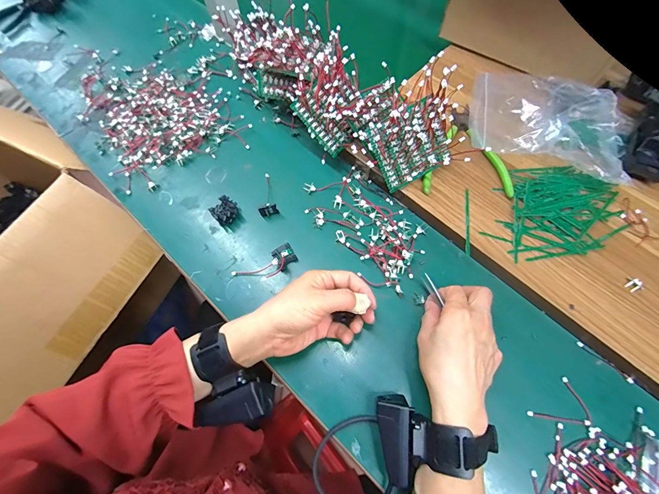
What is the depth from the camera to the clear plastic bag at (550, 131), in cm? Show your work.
Edge pixels: (469, 102), (623, 143)
Real span across the view ≈ 19.8 cm
Apparent span = √((623 − 469)² + (143 − 102)²) = 159 px
Focal length ≈ 320 px
Depth = focal length × real span / apparent span = 320 × 19.8 / 159 = 39.8 cm
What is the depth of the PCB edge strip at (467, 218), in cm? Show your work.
Edge pixels: (467, 189), (467, 255)
Real span across the view ≈ 7.8 cm
Apparent span = 255 − 189 = 66 px
Depth = focal length × real span / apparent span = 320 × 7.8 / 66 = 37.8 cm
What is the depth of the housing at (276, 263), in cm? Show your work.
Edge pixels: (231, 276), (290, 244)
Real span across the view ≈ 8.1 cm
Apparent span = √((290 − 231)² + (276 − 244)²) = 67 px
Depth = focal length × real span / apparent span = 320 × 8.1 / 67 = 38.7 cm
